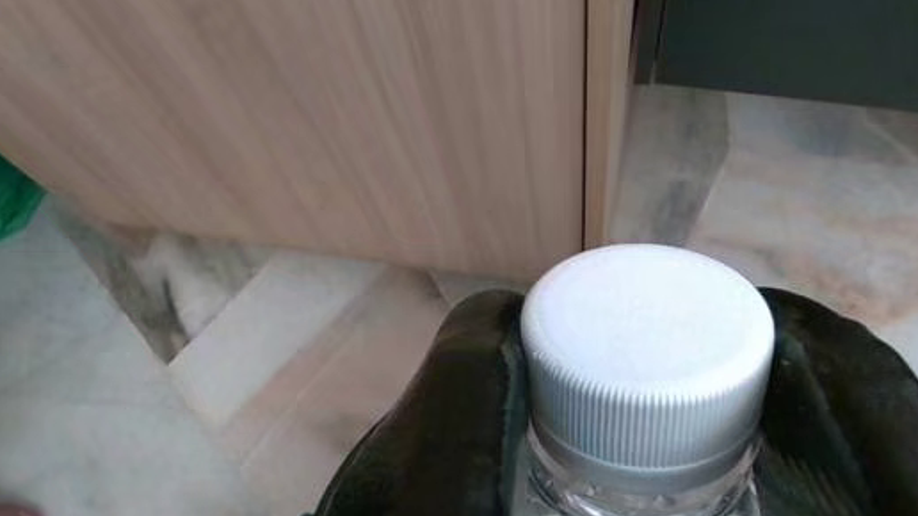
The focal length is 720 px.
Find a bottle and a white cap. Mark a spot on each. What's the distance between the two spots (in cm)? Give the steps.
Bottle: at (628, 472), depth ≈ 7.7 cm
White cap: at (650, 338), depth ≈ 7.7 cm
Gap in the image plane ≈ 1.4 cm
Depth gap = 7.7 - 7.7 = 0.0 cm
Total distance = sqrt(gap in the image plane^2 + depth gap^2) = sqrt(1.4^2 + 0.0^2) = 1.4 cm
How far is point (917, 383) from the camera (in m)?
0.07
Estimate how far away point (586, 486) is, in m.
0.08
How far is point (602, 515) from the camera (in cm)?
8.4
